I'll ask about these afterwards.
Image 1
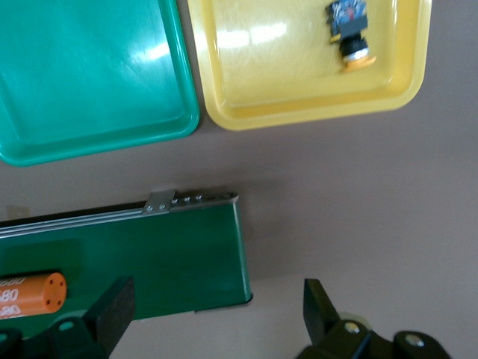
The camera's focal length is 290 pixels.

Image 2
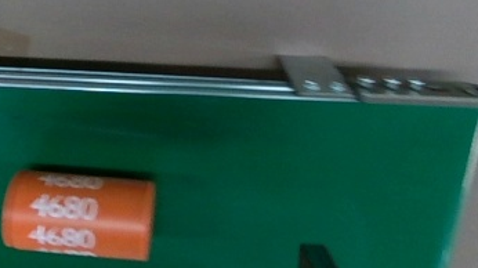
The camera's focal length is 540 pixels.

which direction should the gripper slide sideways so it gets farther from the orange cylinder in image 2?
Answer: Right
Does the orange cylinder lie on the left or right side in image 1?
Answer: Left
